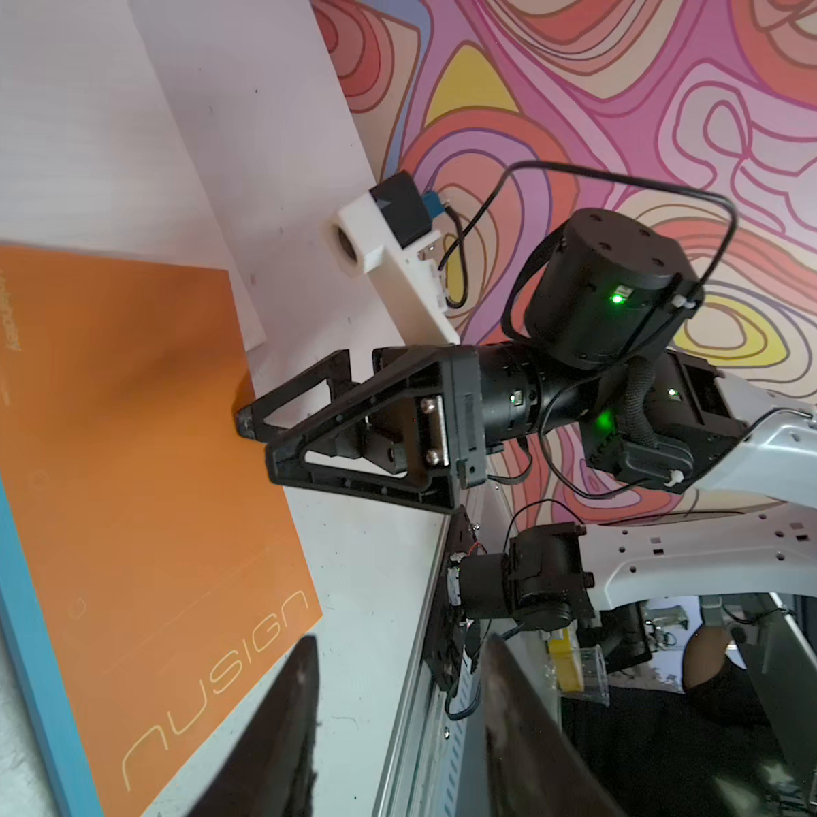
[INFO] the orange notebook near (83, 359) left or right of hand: Left
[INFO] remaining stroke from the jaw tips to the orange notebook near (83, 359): 12.1 centimetres
